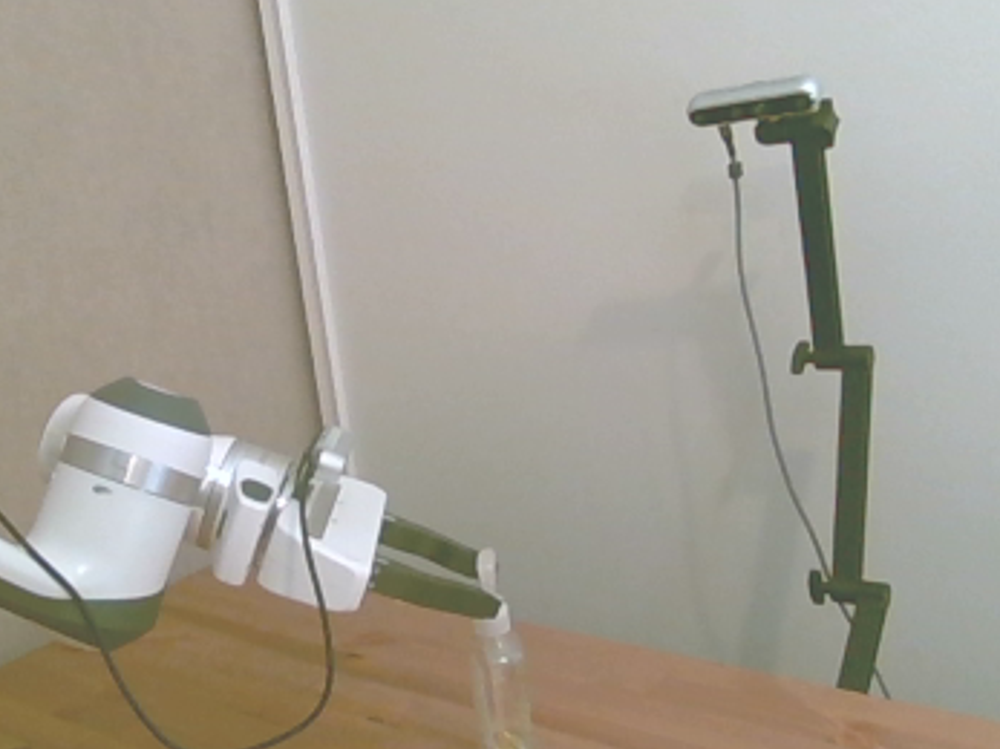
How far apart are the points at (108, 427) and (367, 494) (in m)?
0.26
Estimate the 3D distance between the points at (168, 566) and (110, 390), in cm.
12.2
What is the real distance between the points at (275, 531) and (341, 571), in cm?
5.3
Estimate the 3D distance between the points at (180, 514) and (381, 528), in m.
0.20
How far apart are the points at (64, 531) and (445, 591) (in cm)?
27.0
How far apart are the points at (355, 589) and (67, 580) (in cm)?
18.9
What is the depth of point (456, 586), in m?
0.83
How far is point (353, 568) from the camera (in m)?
0.77
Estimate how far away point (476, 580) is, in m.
0.91
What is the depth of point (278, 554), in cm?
77.8
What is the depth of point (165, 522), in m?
0.75
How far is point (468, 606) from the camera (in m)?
0.83
